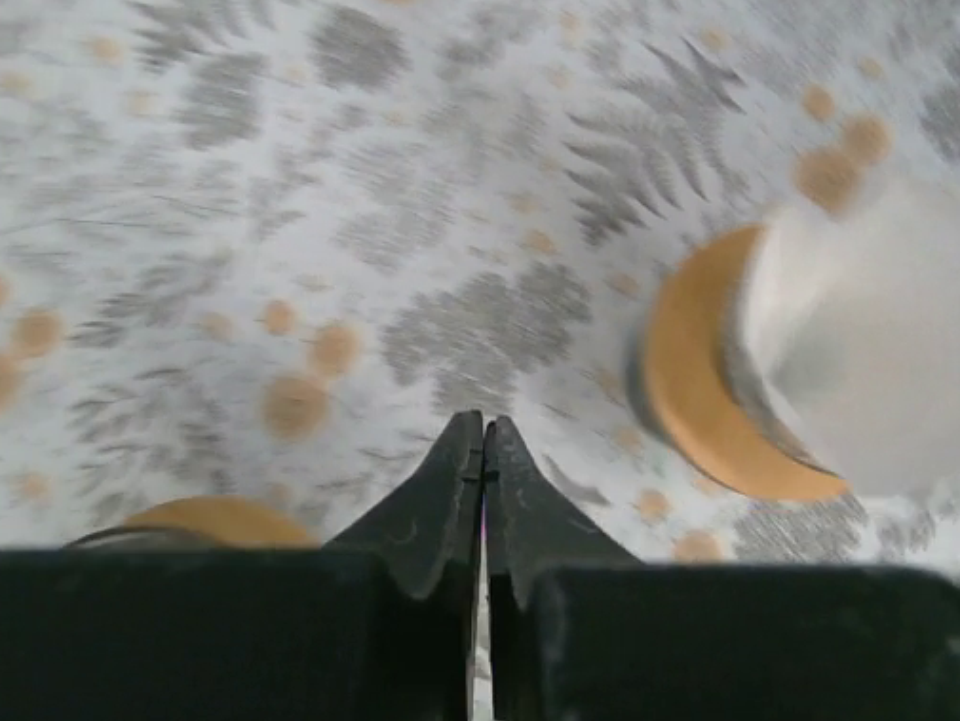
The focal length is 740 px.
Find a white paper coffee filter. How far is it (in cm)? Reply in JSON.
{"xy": [879, 312], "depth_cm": 28.0}
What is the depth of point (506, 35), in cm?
48.3
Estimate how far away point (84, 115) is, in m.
0.461
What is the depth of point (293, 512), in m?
0.432
